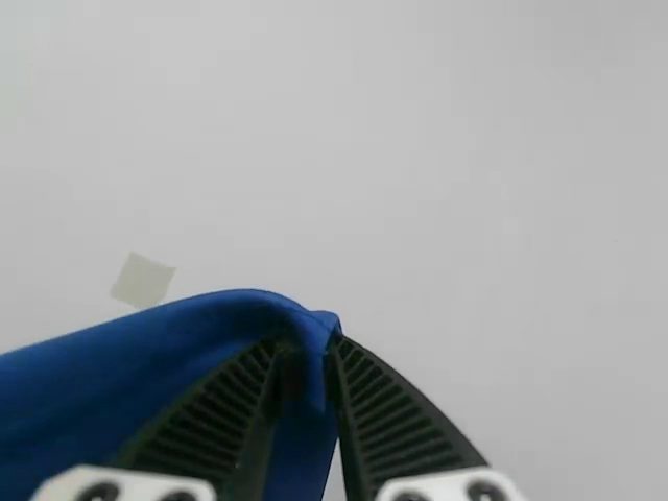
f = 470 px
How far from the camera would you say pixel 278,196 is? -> 42cm.
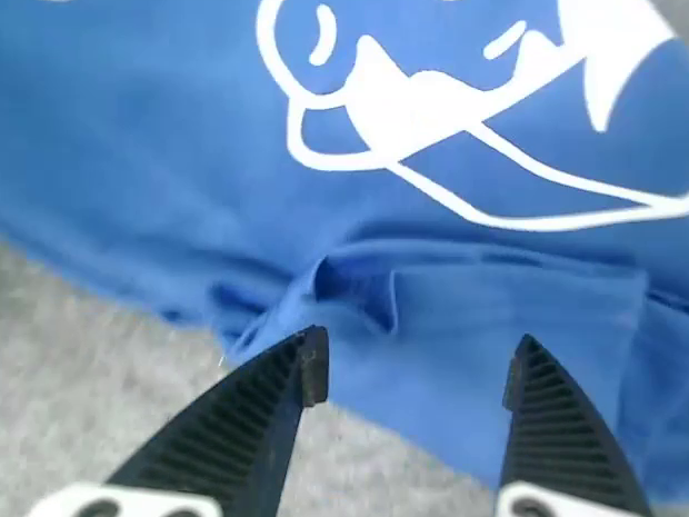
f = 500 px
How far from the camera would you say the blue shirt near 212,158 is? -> 15cm.
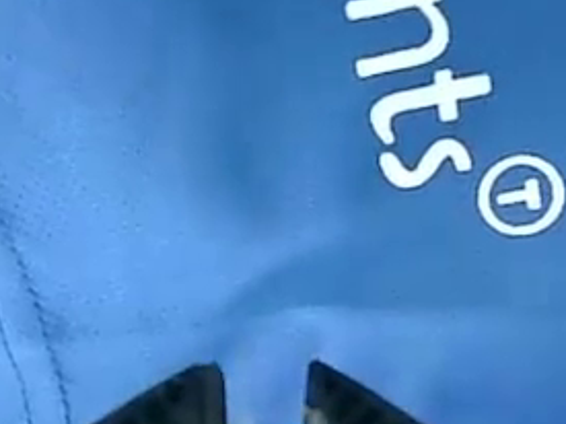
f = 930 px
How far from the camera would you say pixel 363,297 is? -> 14cm.
